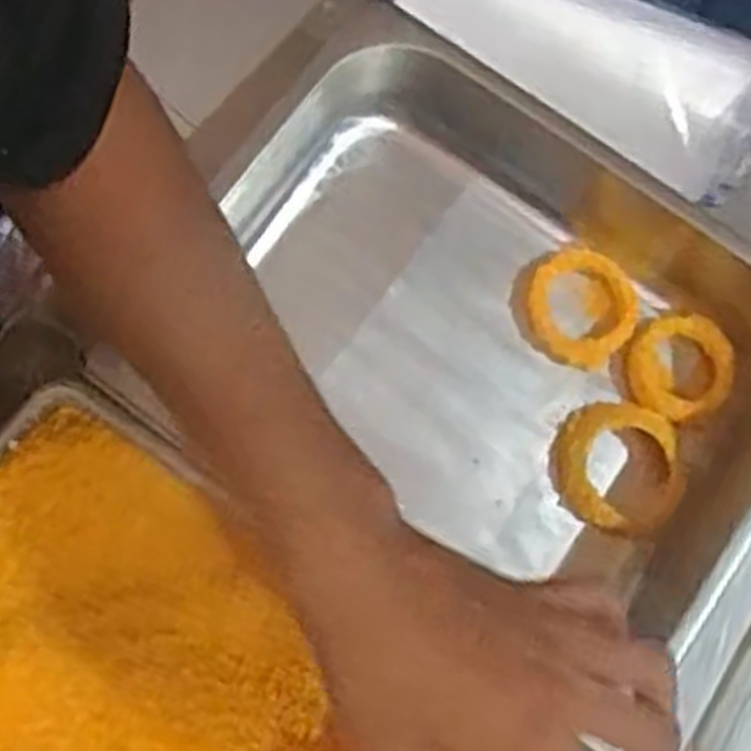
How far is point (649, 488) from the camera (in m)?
0.611
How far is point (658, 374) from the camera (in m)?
0.621
